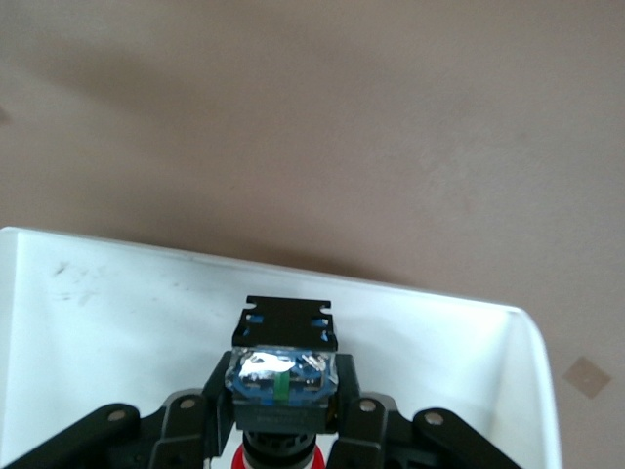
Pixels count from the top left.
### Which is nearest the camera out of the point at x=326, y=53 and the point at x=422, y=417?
the point at x=422, y=417

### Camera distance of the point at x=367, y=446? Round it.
9 centimetres

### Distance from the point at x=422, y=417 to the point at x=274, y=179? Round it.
25 centimetres

